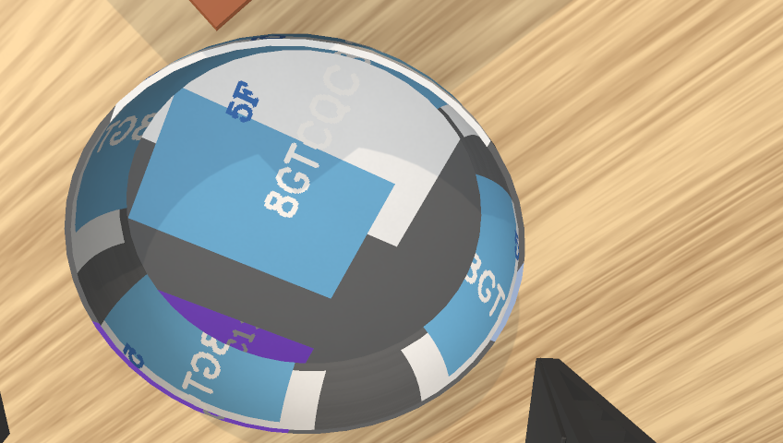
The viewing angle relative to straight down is 28 deg.
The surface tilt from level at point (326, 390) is 70 deg.
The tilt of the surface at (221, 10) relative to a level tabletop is 0 deg.
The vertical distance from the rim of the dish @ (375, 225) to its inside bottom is 1.7 centimeters.
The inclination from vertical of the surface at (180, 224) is 90 deg.
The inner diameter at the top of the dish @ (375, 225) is 8.7 centimeters.
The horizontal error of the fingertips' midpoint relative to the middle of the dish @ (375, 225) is 0.2 centimeters.
